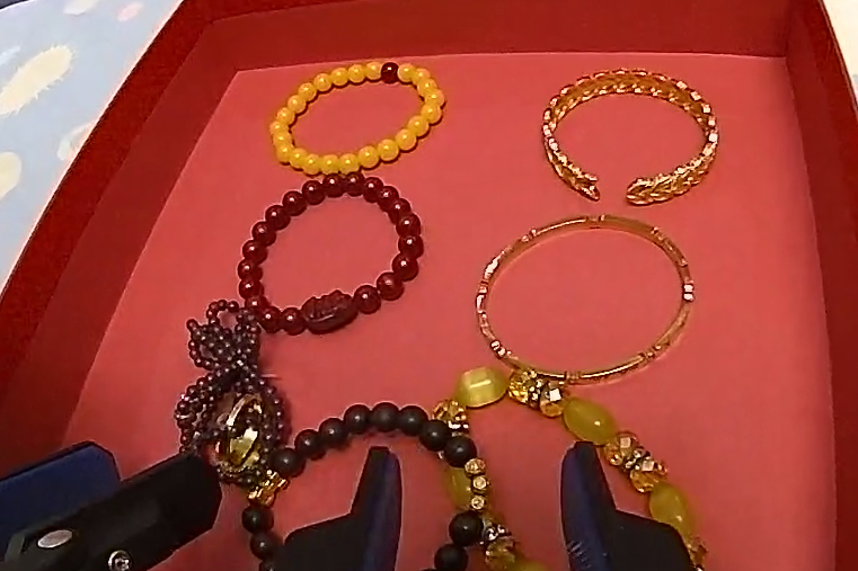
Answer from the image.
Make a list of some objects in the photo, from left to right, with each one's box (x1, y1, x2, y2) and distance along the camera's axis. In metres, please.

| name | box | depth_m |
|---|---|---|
| dark red bead bracelet | [238, 171, 424, 334] | 0.203 |
| yellow stone bracelet | [268, 61, 445, 177] | 0.248 |
| thin gold bangle | [541, 69, 718, 206] | 0.206 |

